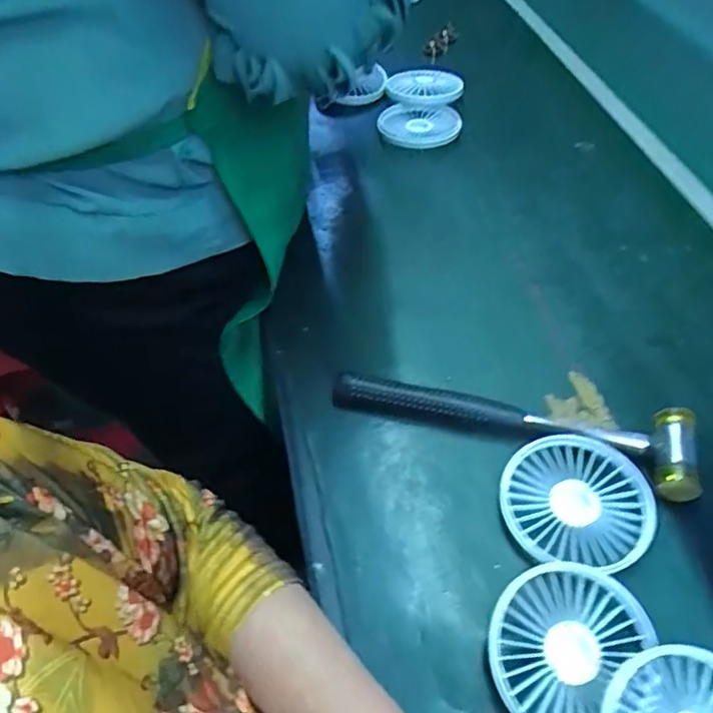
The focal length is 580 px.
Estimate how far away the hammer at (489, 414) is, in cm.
41.2
